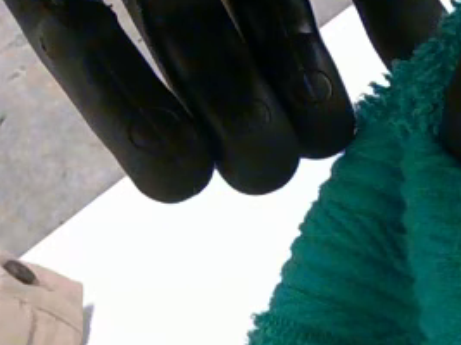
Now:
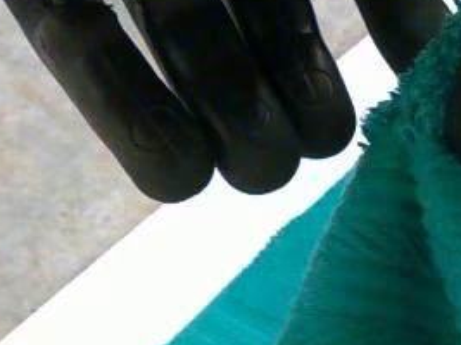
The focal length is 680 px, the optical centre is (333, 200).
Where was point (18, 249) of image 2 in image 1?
[47, 160]
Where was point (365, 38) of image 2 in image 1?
out of view
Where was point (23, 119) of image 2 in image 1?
hidden
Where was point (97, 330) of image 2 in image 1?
[130, 250]
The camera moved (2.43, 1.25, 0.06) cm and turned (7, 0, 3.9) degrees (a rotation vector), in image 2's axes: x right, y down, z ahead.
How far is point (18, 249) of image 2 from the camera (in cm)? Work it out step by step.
In image 1: (47, 160)
Lens distortion: small
With the camera's turn undone = (47, 160) rotated by (-7, 0, -3.9) degrees = (47, 263)
Parallax in x = 47 - 18 = 29 px
Pixels from centre = 47 - 333 = -286 px
Depth = (focal length * move right - pixels from centre * move ahead) / parallax = (680 * 2.43 - (-286) * 0.06) / 29 = (1652.4 - (-17.16)) / 29 = 1669.56 / 29 = 57.6 cm
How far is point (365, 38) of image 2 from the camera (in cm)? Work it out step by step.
In image 1: out of view, so can't triangulate
Estimated depth ~ 69.8 cm
